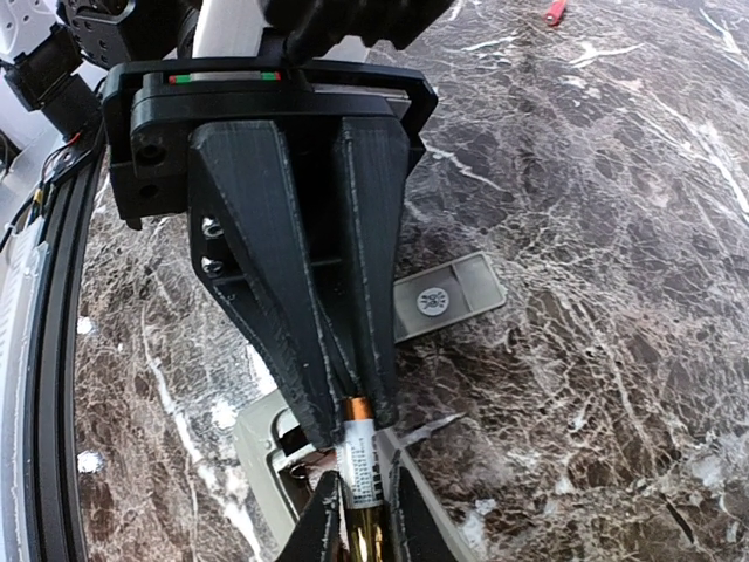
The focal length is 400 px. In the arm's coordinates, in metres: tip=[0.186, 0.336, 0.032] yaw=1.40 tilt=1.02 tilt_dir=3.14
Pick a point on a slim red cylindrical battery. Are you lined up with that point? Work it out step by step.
Slim red cylindrical battery: pixel (552, 20)
Where the gripper would land if lowered straight down: (364, 486)
Gap right in the image ≈ 0.133 m
Gap up in the image ≈ 0.269 m
Image right, in the arm's axes = (cos(yaw), sin(yaw)) = (cos(1.40), sin(1.40)) = (0.170, 0.985)
Image up, in the arm's axes = (-sin(yaw), cos(yaw)) = (-0.985, 0.170)
Move = gap right × image right + gap up × image up = 0.133 × (0.170, 0.985) + 0.269 × (-0.985, 0.170) = (-0.242, 0.177) m
Target = tip + move = (0.186, 0.336) + (-0.242, 0.177) = (-0.056, 0.513) m
Distance to move = √((-0.242)² + 0.177²) = 0.300 m
Lined up (within 0.02 m)? 0.300 ≥ 0.02, so no
